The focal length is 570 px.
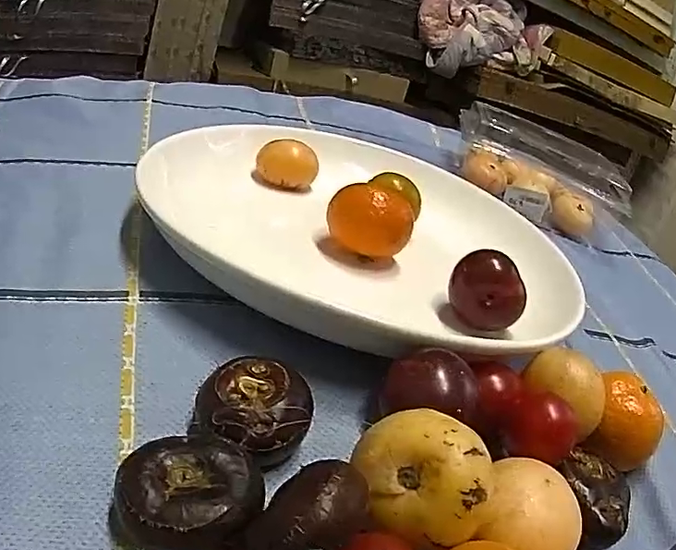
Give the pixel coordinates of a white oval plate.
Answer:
(196, 227)

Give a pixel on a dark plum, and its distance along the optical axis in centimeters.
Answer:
(487, 290), 27.0 centimeters

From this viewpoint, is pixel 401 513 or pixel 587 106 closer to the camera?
pixel 401 513

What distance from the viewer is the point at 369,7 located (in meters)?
1.31

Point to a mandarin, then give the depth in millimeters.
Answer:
(371, 218), 300 millimeters

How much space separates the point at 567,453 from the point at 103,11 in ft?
4.36

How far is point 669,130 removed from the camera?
5.068 ft

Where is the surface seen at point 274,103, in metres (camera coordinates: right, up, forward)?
(-0.061, 0.189, 0.600)

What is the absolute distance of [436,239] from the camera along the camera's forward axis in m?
0.38

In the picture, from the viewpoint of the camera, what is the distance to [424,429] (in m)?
0.16

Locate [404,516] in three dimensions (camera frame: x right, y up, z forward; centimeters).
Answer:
(2.1, -6.7, 15.2)

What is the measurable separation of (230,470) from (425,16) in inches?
54.82

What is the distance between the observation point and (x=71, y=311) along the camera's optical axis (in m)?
0.23

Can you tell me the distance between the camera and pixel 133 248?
281 millimetres

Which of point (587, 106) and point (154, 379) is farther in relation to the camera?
point (587, 106)

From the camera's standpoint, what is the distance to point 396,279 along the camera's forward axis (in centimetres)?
31.3

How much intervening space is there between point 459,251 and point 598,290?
146 mm

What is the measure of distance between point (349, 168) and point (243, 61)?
115.4 centimetres

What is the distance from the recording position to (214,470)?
0.15 m

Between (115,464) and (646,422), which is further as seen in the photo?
(646,422)
